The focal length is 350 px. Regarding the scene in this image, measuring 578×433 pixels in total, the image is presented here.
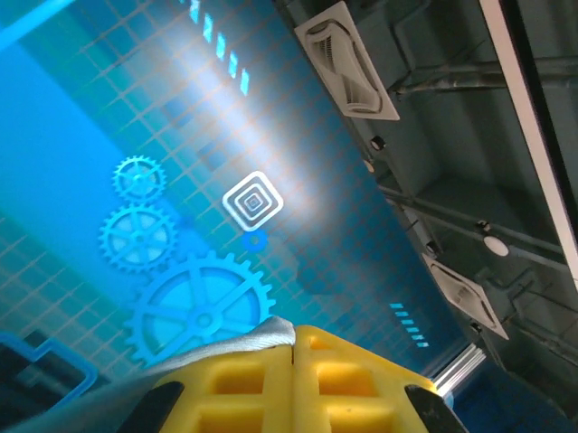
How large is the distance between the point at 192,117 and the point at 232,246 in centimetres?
23.9

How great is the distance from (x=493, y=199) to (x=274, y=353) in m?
3.168

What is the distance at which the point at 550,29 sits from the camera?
1645 millimetres

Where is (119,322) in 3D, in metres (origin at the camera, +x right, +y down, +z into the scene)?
(-0.301, 0.188, 0.622)

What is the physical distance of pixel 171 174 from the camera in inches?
23.03

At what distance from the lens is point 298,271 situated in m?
0.718

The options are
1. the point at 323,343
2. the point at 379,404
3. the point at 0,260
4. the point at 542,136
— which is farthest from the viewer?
the point at 542,136

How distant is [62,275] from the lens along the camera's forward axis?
56.8 cm

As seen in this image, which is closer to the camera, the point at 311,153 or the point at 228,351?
the point at 228,351

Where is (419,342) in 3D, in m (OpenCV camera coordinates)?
(0.328, 0.317, 0.884)

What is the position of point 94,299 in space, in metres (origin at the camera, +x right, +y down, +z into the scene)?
(-0.332, 0.142, 0.596)

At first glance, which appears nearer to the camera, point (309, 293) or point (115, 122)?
point (115, 122)

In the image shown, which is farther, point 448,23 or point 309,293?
point 448,23

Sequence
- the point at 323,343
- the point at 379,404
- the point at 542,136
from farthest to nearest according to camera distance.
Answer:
1. the point at 542,136
2. the point at 323,343
3. the point at 379,404

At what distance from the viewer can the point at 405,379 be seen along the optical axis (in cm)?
6.4

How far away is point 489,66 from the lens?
5.922 feet

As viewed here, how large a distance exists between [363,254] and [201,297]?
34.5 centimetres

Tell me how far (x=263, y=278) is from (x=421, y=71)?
202.1 centimetres

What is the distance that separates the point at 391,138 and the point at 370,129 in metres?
0.190

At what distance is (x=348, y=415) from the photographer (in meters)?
0.058

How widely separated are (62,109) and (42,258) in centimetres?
23.5

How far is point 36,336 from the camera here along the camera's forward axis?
578 mm

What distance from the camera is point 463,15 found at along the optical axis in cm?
200.4
